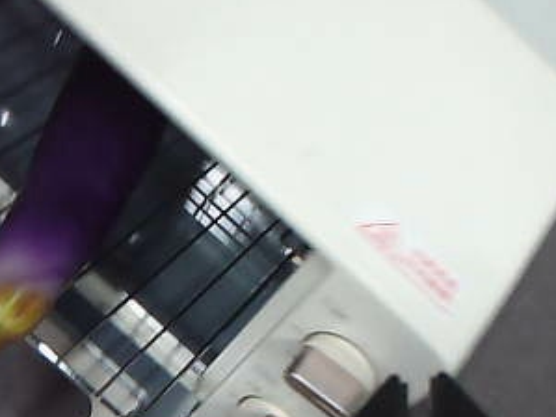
Determine whether the spot at (268, 356) is positioned at a distance of less than 300 mm from the camera. -> No
What is the depth value of the spot at (2, 376)? -> 456 mm
In this picture, how far from the camera is the oven at (272, 71)? -> 351 mm
The oven at (272, 71) from the spot at (540, 120), distance? -> 150 mm
